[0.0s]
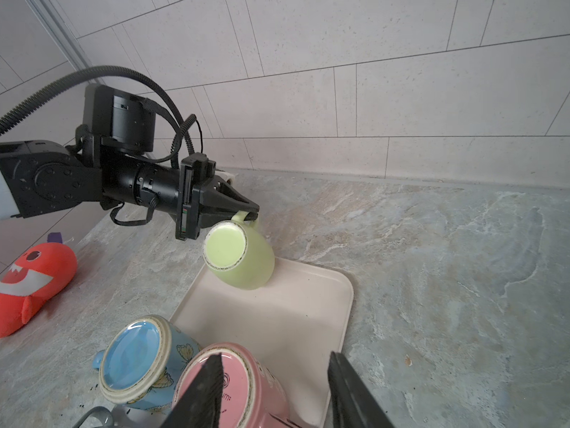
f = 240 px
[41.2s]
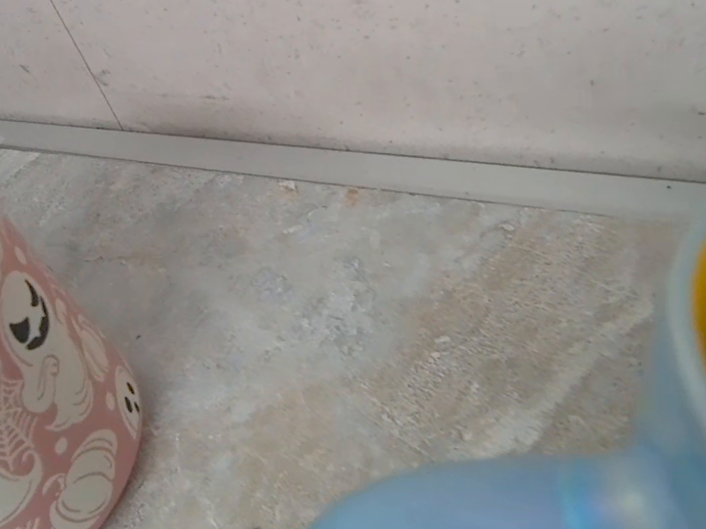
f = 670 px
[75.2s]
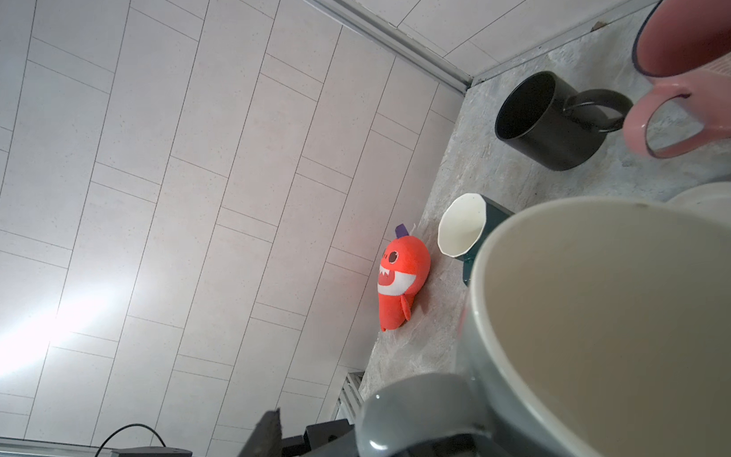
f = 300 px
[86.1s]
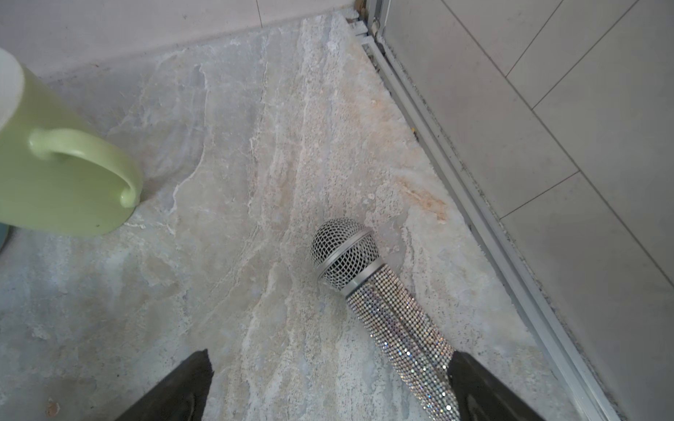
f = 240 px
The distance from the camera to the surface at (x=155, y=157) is 236mm.
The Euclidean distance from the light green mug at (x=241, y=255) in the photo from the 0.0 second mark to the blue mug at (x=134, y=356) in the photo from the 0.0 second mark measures 152mm.
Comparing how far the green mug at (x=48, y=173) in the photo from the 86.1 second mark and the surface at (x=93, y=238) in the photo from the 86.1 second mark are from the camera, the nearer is the green mug at (x=48, y=173) in the photo from the 86.1 second mark.
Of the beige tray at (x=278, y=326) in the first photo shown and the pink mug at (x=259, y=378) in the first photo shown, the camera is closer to the pink mug.
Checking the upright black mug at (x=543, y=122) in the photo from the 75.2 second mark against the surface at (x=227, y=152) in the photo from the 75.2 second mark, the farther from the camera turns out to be the surface at (x=227, y=152) in the photo from the 75.2 second mark.
